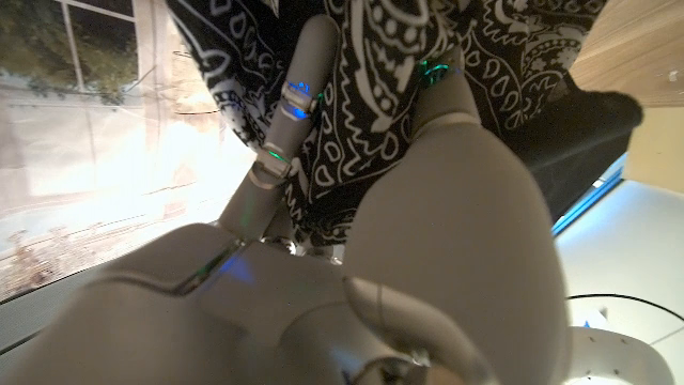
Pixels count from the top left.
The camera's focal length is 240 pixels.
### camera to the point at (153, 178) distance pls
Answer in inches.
21.7 in

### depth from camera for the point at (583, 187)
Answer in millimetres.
1571 mm

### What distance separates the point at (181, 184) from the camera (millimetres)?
633 mm

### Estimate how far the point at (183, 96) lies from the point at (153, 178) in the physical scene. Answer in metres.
0.193 m

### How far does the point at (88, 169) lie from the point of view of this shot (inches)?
16.7 in

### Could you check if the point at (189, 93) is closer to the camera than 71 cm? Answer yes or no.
yes

